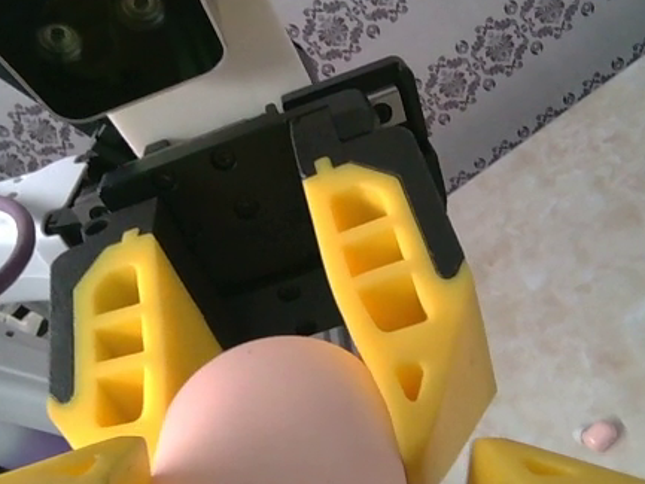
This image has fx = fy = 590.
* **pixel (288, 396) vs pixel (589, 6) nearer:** pixel (288, 396)
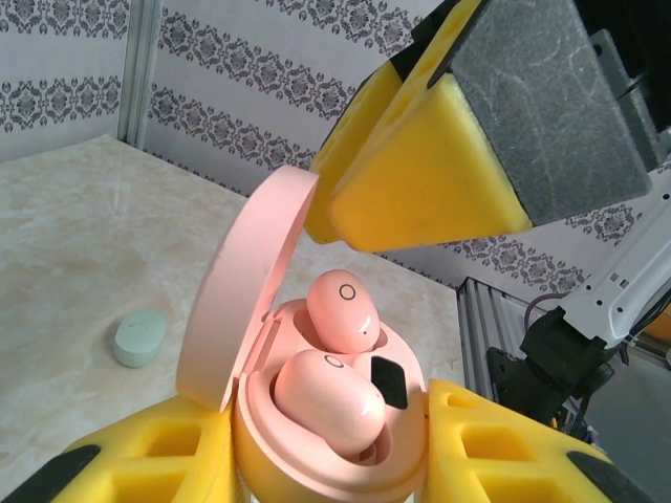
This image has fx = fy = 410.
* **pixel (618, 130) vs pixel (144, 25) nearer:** pixel (618, 130)
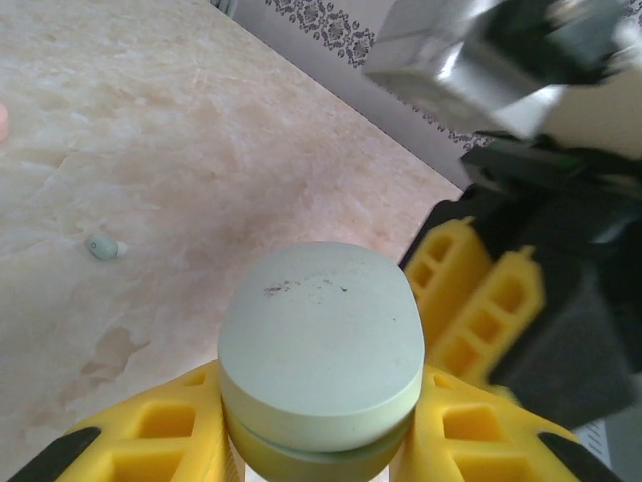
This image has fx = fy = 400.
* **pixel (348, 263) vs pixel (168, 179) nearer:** pixel (348, 263)
